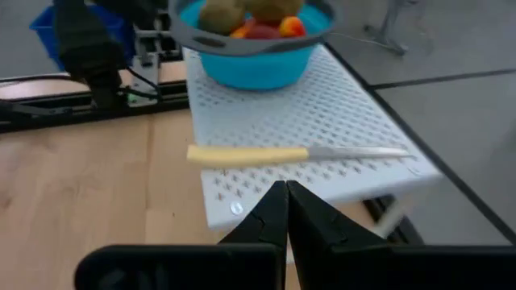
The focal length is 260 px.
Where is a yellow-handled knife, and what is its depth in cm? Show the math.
Pixel: (266, 153)
Endpoints: (186, 156), (381, 158)
Size in pixels = sqrt((381 - 186)**2 + (158 - 156)**2) = 195 px
Actual size ~ 18.4 cm
Distance from the camera = focal length * actual size / size in pixels = 260 * 18.4 / 195 = 24.5 cm
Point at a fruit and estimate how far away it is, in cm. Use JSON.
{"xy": [260, 29], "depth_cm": 28.7}
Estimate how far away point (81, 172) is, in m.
0.390
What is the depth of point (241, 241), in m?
0.059
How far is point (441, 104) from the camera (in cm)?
203.4
